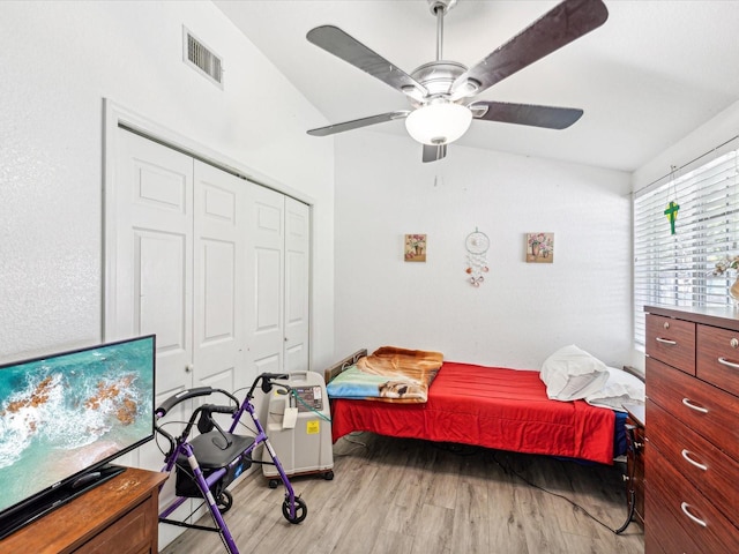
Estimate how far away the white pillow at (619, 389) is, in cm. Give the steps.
Endpoints: (592, 394), (642, 405)
True span ≈ 33.9 cm
Apparent span = √((642 − 592)² + (405 − 394)²) = 51 px
Focal length ≈ 360 px
Distance from the camera = focal length × true span ÷ apparent span = 360 × 33.9 ÷ 51 = 239.3 cm
